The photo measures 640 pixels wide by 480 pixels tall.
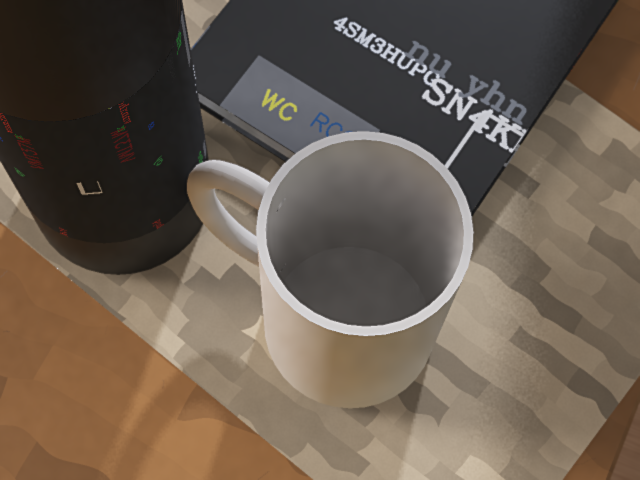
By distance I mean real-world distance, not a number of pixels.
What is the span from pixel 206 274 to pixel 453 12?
0.512 ft

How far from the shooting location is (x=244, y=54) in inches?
20.53

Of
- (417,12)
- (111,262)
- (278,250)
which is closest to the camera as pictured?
(278,250)

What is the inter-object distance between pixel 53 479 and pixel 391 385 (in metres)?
0.137

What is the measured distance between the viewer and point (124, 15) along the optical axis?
0.331m

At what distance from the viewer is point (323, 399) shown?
1.579 feet

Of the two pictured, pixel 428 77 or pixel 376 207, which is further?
pixel 428 77

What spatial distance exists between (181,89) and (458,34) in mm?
169

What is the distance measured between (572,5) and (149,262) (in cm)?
21.4

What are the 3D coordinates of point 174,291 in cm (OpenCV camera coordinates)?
(-6.0, 2.1, 50.3)

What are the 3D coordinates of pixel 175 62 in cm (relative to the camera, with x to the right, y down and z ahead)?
(-4.5, -5.5, 38.1)

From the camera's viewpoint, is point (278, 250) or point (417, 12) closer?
point (278, 250)

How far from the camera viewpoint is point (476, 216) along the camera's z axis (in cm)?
51.7

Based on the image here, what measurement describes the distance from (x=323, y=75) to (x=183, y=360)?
134mm

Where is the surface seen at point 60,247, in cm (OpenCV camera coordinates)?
(-10.4, 0.3, 49.2)

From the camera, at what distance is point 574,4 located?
533 millimetres

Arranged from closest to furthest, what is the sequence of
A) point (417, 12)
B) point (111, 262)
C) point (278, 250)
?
point (278, 250)
point (111, 262)
point (417, 12)

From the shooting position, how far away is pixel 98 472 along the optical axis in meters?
0.479

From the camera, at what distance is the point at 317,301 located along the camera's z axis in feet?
1.636

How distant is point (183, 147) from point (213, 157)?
91 millimetres

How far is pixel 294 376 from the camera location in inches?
18.56

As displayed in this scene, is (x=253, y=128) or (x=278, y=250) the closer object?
(x=278, y=250)

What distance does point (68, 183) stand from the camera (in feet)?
1.345
